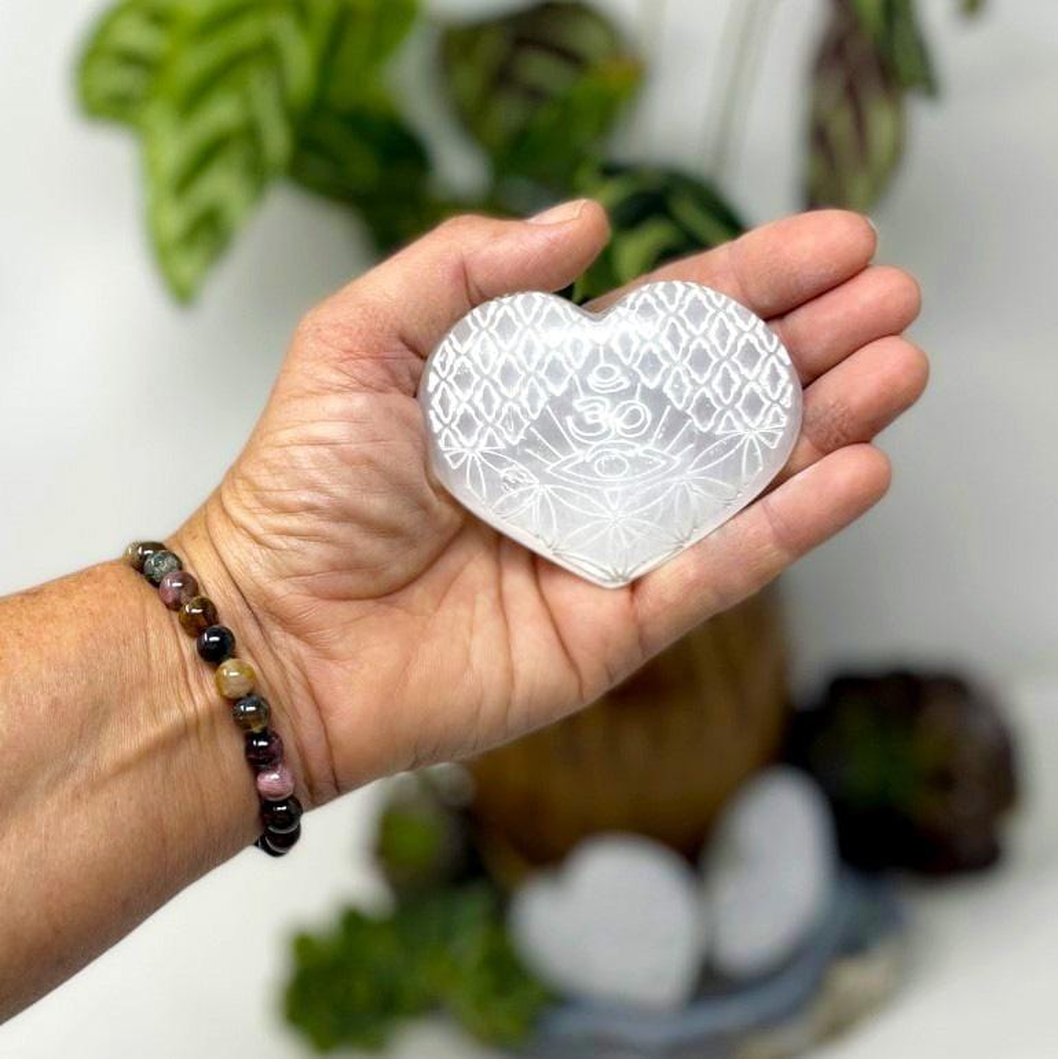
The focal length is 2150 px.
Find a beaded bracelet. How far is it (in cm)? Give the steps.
Position in the image: (230, 689)
Endpoints: (156, 541), (299, 838)
Size in the image = √((299 − 156)² + (838 − 541)²) = 330 px
Real size ≈ 7.8 cm
Depth = focal length × real size ÷ size in the image = 2150 × 7.8 ÷ 330 = 50.8 cm
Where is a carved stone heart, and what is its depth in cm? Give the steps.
Position in the image: (610, 422)
Endpoints: (428, 433), (800, 411)
Size in the image = √((800 − 428)² + (433 − 411)²) = 373 px
Real size ≈ 8.9 cm
Depth = focal length × real size ÷ size in the image = 2150 × 8.9 ÷ 373 = 51.3 cm
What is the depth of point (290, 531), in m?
0.516
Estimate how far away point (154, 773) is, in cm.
50.3
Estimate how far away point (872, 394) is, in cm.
50.2
